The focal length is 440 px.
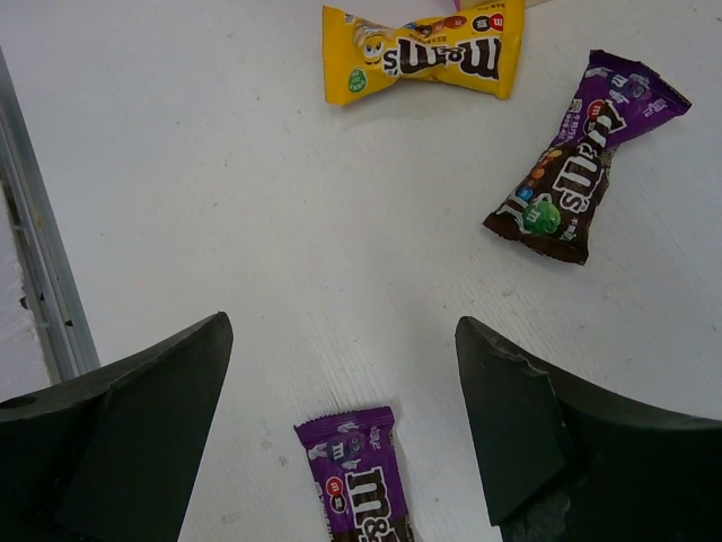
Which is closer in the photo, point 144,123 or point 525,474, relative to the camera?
point 525,474

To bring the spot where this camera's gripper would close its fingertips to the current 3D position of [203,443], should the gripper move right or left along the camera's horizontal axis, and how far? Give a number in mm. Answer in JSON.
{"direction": "left", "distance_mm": 39}

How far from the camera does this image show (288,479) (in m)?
0.28

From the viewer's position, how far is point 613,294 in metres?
0.26

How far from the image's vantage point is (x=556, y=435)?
0.07m

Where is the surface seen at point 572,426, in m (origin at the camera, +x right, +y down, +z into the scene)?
(0.033, 0.024, 0.069)

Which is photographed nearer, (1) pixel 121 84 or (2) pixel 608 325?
(2) pixel 608 325

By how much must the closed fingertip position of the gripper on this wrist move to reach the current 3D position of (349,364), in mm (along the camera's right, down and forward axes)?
(-2, 40, 140)

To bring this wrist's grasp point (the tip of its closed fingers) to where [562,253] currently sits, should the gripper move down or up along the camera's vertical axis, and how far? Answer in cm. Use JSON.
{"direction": "up", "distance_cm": 3.0}

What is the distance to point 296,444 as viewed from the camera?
0.945 ft

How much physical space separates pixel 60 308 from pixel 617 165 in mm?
421

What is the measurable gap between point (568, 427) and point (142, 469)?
3.25 inches

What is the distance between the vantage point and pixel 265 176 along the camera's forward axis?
1.077 ft

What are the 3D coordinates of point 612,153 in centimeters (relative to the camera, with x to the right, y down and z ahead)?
(15.4, -7.7, 26.9)

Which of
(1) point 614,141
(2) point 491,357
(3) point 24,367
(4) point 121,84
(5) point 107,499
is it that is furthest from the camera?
(4) point 121,84

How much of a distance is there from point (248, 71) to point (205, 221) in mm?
125

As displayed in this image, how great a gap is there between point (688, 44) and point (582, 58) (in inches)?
2.42

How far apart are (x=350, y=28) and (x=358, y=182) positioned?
0.10 meters

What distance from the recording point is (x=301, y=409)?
0.956ft

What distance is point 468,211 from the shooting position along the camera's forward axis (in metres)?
0.29

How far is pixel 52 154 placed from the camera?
380 mm

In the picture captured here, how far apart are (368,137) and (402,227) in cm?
7.2

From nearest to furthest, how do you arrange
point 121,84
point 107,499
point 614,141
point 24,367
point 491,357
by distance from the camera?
1. point 107,499
2. point 491,357
3. point 614,141
4. point 24,367
5. point 121,84

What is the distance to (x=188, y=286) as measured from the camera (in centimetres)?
32.7

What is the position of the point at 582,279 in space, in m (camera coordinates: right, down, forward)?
(0.134, 0.001, 0.266)

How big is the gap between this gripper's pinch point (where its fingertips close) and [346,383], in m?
0.15

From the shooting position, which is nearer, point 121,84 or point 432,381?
point 432,381
